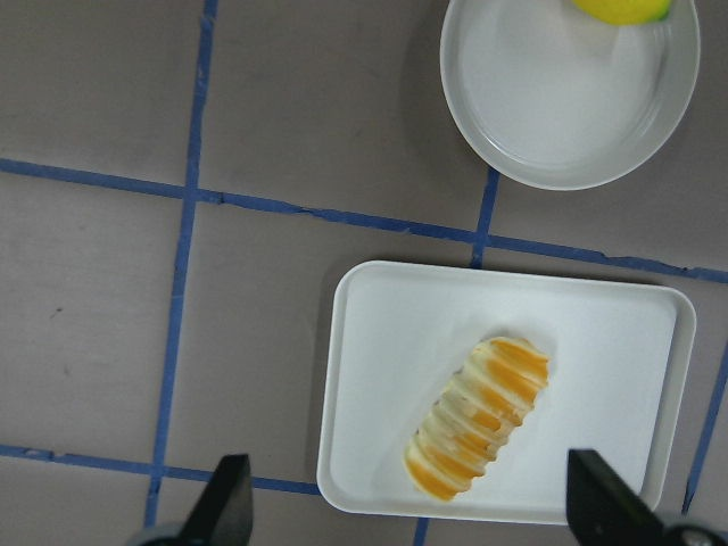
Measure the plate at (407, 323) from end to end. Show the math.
Actual span ≈ 30.8 cm
Endpoints: (327, 383), (676, 414)
Span in the image = √((676 - 327)² + (414 - 383)²) = 350 px
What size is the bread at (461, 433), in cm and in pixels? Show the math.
Actual span ≈ 14.8 cm
Endpoints: (420, 490), (529, 342)
Span in the image = √((529 - 420)² + (490 - 342)²) = 184 px
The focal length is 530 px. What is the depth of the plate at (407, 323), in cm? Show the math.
Distance from the camera = focal length · actual span / span in the image = 530 · 30.8 / 350 = 46.6 cm
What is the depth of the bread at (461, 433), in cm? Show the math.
Distance from the camera = focal length · actual span / span in the image = 530 · 14.8 / 184 = 42.6 cm
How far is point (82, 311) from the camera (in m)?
0.432
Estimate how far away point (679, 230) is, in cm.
44.5
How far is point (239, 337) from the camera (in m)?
0.441
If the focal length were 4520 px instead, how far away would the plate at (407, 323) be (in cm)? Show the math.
Distance from the camera = focal length · actual span / span in the image = 4520 · 30.8 / 350 = 397.8 cm
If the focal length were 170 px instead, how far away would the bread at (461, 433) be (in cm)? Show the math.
Distance from the camera = focal length · actual span / span in the image = 170 · 14.8 / 184 = 13.7 cm
